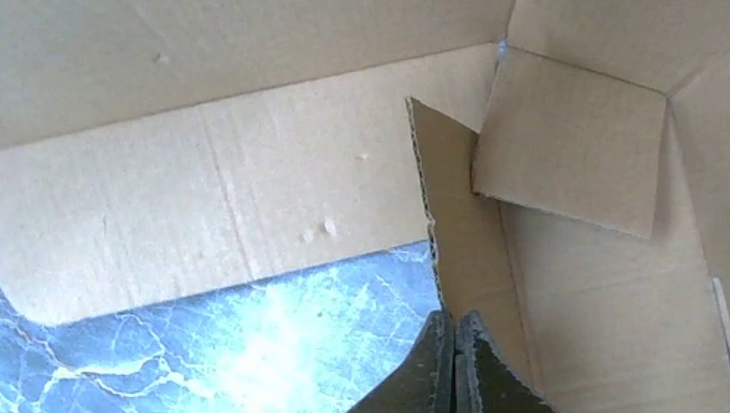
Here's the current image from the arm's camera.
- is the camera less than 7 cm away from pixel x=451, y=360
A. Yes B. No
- B
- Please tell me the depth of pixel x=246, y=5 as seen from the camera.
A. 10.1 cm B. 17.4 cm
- B
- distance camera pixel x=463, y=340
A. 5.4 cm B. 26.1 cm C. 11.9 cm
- C
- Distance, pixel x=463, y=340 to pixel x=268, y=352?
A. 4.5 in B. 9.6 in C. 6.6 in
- A
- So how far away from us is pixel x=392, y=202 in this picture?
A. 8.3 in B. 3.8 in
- A
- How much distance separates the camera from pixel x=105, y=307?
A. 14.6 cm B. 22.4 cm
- B
